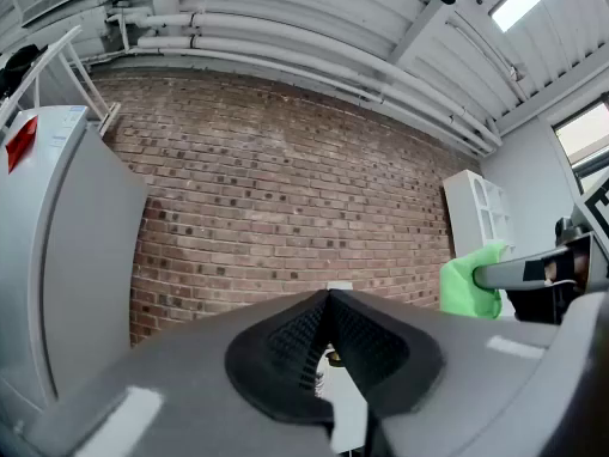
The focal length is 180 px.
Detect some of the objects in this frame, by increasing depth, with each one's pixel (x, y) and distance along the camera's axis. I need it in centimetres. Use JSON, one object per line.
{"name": "green cloth", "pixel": [460, 294], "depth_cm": 16.8}
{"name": "white cube shelf", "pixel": [480, 215], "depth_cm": 123.8}

